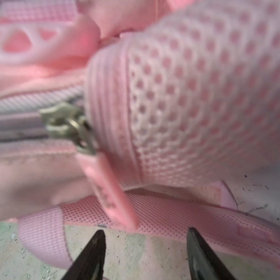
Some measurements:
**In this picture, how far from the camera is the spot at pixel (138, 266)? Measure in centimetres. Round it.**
19

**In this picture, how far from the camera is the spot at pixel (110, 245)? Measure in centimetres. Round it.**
22

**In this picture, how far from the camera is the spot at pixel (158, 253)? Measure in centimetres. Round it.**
19

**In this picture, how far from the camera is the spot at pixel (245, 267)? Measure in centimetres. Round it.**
15

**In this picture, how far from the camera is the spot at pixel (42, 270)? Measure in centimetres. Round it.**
24

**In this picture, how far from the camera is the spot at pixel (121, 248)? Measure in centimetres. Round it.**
21

